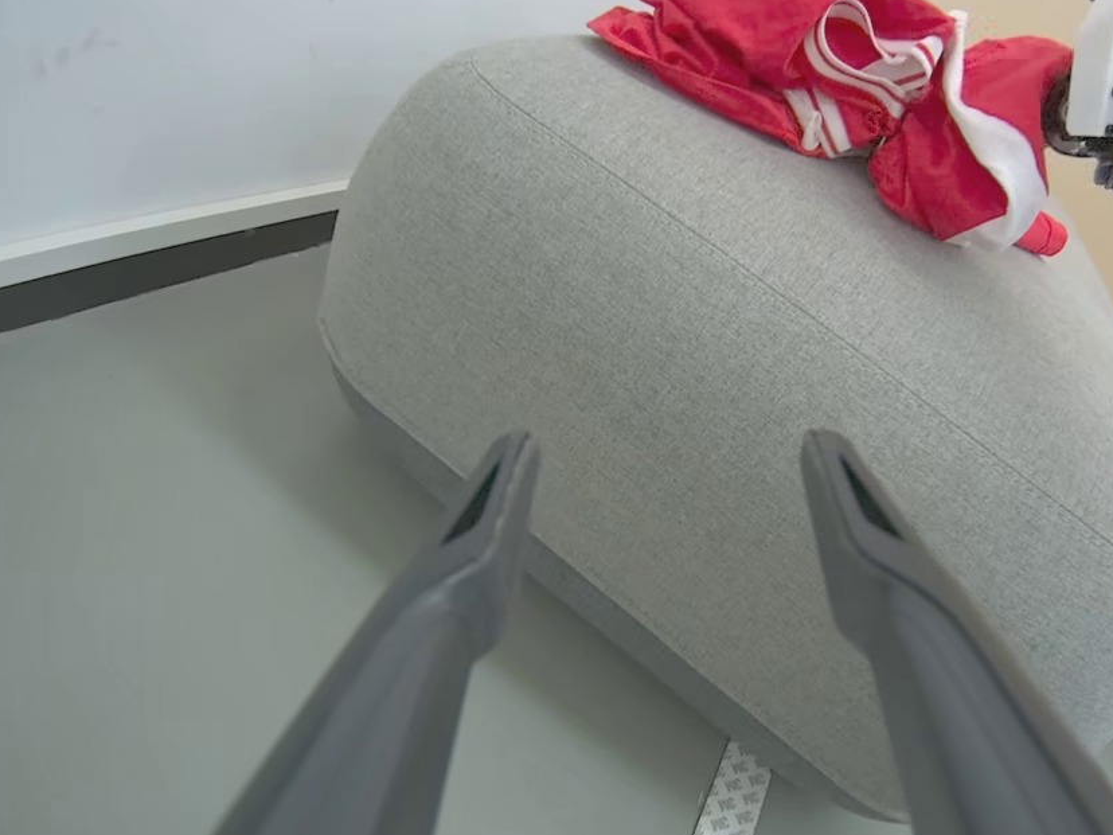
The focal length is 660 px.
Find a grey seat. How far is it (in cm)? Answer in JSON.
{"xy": [734, 398], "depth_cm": 33.3}
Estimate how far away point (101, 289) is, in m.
0.507
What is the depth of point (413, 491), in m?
0.543
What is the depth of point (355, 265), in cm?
40.8
